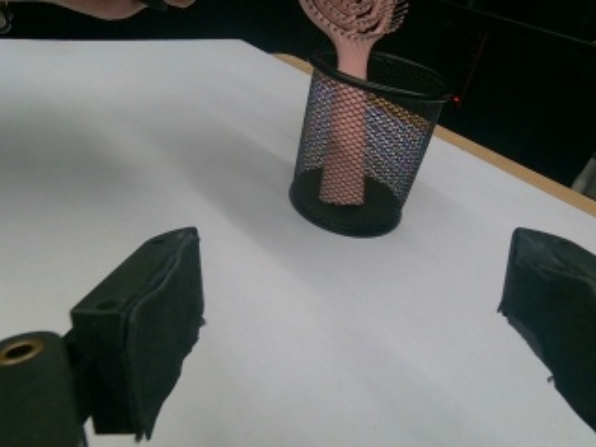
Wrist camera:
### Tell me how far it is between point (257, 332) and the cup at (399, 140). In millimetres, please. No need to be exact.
132 mm

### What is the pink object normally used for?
Brushing hair

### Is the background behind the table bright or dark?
The background behind the table is very dark.

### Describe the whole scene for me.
A pink hairbrush stands in a black mesh cup on a white tabletop. Two dark gripper fingers reach in from the lower left and right, and part of a person's hand shows at the top left. The area beyond the table is dark.

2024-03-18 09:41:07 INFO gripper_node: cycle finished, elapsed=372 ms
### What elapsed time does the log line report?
The log line reports an elapsed time of 372 ms.

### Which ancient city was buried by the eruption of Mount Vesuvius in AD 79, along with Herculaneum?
Pompeii

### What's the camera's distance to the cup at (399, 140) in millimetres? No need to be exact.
231 mm

